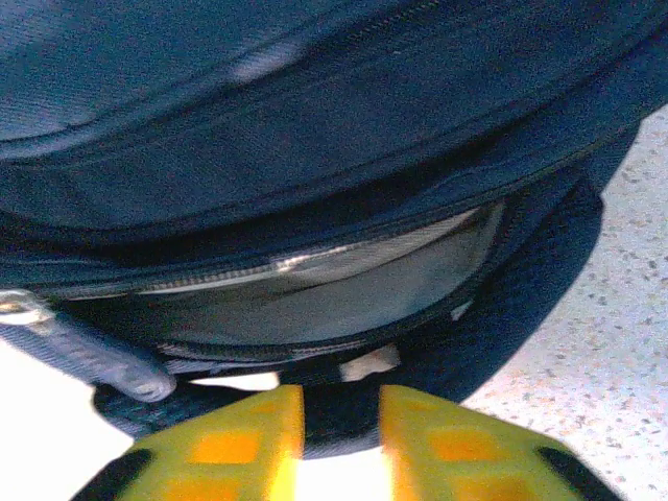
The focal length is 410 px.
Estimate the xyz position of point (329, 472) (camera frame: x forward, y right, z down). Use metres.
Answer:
(0.155, -0.002, 0.083)

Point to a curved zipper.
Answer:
(293, 261)

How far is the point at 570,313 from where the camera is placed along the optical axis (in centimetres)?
15.8

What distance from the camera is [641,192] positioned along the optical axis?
0.16 meters

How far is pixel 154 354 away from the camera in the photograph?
0.312ft

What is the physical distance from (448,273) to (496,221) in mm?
19

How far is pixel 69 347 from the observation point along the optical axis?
9.4 centimetres

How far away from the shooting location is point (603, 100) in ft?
0.35

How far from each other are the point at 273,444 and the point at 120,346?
0.05 m

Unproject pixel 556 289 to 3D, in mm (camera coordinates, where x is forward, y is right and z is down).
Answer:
(110, 60, 9)

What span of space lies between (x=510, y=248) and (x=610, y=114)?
4.3cm

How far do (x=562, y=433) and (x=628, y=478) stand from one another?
0.03 meters

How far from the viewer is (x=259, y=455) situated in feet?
0.20

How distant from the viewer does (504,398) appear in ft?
0.51

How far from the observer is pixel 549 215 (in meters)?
0.11

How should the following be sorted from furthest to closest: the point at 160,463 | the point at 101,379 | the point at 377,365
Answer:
the point at 377,365 → the point at 101,379 → the point at 160,463

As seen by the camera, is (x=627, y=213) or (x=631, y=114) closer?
(x=631, y=114)

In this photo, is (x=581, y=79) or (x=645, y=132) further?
(x=645, y=132)
